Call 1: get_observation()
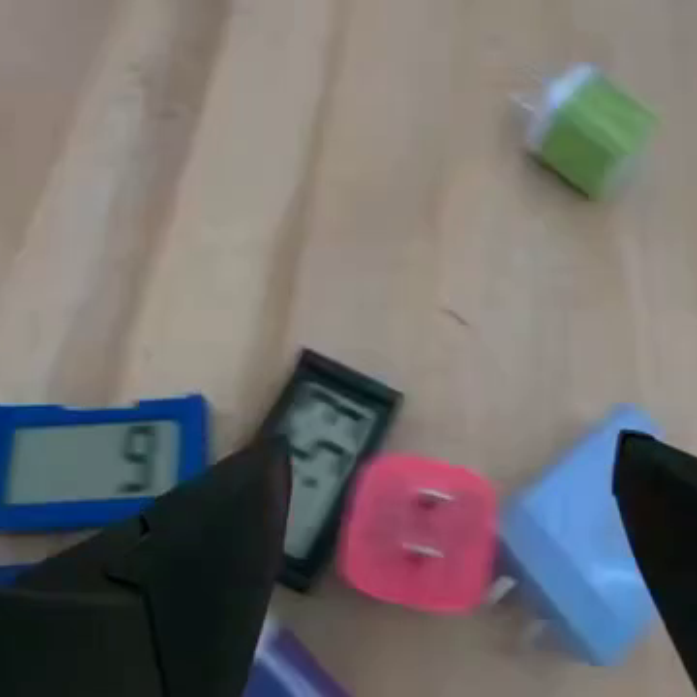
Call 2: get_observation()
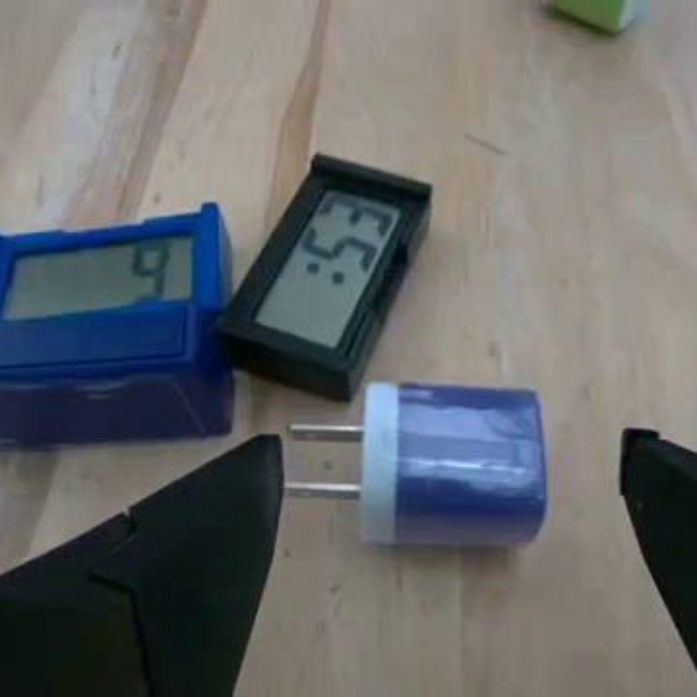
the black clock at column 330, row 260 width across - 0.035 m
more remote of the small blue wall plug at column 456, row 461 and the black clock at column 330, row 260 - the black clock
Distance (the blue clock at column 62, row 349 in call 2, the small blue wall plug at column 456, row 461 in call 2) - 0.079 m
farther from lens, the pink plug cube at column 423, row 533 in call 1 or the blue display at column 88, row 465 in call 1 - the blue display
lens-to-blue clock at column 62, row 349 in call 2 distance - 0.121 m
